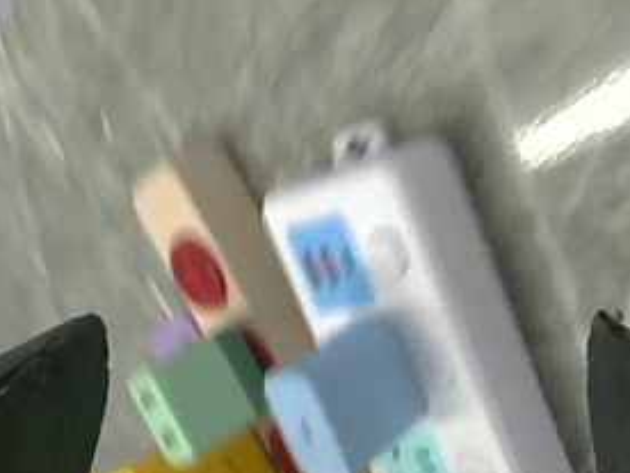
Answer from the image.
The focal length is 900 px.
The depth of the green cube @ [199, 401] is 35 cm.
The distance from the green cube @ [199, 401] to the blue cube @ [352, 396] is 8 cm.
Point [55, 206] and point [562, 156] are 35 cm apart.
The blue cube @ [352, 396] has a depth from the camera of 30 cm.
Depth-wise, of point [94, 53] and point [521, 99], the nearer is point [521, 99].
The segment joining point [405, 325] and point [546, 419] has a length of 6 cm.
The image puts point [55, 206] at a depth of 54 cm.
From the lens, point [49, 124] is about 51 cm away.
